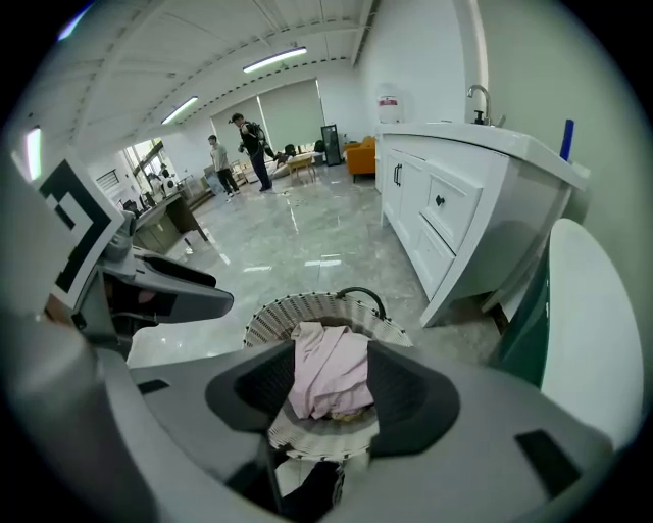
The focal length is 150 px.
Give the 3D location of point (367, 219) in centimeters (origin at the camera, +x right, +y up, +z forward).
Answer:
(37.9, 44.6, 143.9)

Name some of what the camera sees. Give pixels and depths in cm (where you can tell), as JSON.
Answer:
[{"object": "sink", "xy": [480, 131]}, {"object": "basket", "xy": [281, 312], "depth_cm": 44.7}, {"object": "cloth", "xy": [329, 371], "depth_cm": 38.2}]

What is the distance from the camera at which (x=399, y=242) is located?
1126mm

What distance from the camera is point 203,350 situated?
72.8 cm

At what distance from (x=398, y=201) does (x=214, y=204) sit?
4178 millimetres

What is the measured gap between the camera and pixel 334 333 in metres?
0.464

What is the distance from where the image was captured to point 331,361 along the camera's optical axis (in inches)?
15.81

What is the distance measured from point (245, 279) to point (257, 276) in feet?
0.351

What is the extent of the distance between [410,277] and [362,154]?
2107 mm

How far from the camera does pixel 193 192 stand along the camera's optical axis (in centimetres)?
391.8

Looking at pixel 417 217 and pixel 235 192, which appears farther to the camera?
pixel 235 192

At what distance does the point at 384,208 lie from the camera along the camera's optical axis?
1163 mm

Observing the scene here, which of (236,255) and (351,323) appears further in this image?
(236,255)

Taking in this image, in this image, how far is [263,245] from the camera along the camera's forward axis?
4.602 ft

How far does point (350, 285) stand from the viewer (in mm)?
918

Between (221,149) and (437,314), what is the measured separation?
15.228 ft

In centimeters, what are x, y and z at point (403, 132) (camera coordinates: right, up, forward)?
(34.1, 60.7, 53.4)

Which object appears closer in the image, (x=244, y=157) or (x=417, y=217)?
(x=417, y=217)
